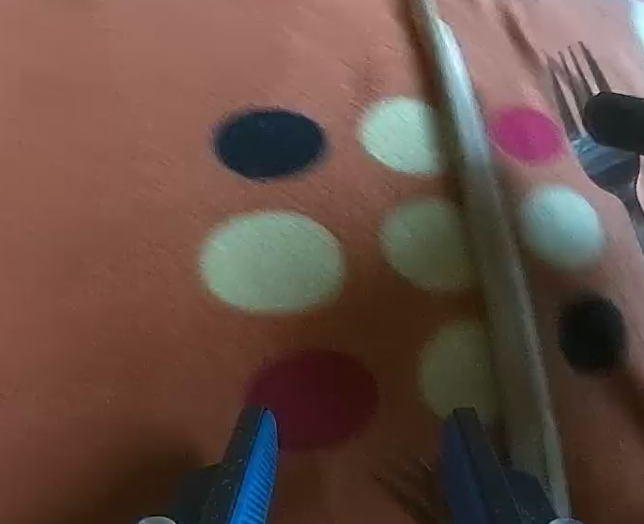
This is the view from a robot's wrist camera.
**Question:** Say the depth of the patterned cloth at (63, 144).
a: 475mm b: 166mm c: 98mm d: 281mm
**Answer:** b

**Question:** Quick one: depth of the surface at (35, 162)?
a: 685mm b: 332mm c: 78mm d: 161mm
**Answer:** d

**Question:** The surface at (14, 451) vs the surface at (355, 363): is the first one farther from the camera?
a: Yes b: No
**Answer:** b

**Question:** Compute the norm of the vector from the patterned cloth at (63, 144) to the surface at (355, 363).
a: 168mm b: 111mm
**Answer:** b

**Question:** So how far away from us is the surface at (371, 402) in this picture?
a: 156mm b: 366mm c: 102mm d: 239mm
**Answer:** a

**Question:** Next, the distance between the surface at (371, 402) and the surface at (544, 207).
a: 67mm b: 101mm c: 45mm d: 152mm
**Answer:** b

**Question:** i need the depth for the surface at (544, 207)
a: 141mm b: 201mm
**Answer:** b

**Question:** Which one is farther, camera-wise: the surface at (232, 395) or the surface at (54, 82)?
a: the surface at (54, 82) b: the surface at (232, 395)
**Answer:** a

